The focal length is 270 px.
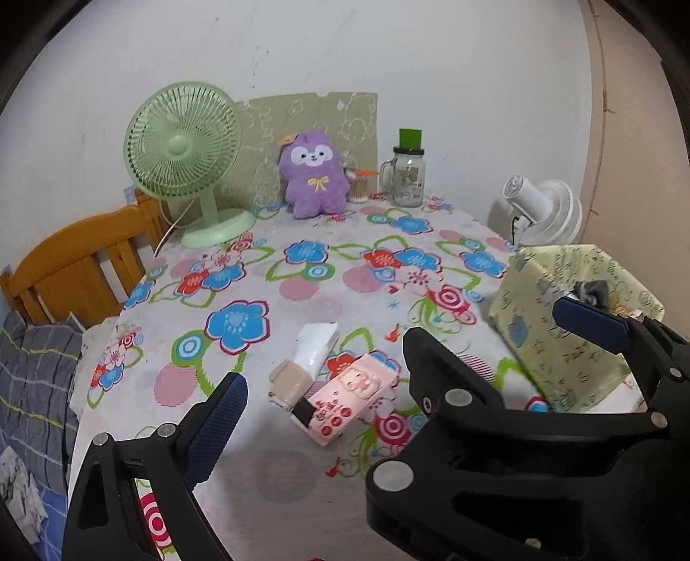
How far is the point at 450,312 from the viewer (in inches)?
11.47

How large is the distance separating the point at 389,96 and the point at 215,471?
0.771 meters

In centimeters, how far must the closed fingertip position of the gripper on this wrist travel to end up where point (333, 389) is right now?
9.0

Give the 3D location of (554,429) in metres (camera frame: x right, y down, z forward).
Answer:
(0.050, 0.031, 0.044)

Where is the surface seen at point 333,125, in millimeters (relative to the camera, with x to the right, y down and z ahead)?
(-35, -425, 539)

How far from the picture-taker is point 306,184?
0.497 m

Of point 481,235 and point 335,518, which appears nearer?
point 335,518

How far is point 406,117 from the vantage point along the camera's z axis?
22.05 inches

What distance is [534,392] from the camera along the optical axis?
0.653 feet

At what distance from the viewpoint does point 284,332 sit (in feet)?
0.904

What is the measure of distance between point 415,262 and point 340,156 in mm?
333

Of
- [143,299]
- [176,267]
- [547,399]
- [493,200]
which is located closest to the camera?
[547,399]

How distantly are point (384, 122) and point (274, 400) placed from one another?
0.663m

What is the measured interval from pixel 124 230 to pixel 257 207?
0.373m

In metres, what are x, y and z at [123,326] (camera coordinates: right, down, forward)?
(-0.325, 0.035, 0.281)

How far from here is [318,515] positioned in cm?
13.6

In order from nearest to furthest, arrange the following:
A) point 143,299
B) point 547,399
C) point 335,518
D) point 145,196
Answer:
1. point 335,518
2. point 547,399
3. point 143,299
4. point 145,196

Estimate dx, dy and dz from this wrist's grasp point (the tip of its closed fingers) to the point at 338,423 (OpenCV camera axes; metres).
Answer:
(-0.007, 0.058, 0.057)

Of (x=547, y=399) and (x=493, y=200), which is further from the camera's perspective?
(x=493, y=200)

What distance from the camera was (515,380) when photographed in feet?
0.699

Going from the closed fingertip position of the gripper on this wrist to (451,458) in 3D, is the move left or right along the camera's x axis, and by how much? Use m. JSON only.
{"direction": "right", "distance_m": 0.024}

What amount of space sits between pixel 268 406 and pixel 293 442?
0.134 ft

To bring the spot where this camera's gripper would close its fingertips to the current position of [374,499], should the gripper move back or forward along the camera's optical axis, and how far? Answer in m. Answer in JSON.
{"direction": "back", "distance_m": 0.089}

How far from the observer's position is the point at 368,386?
8.34 inches

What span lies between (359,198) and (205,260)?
0.377 metres

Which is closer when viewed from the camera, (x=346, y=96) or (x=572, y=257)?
(x=572, y=257)

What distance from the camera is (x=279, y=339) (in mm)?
268
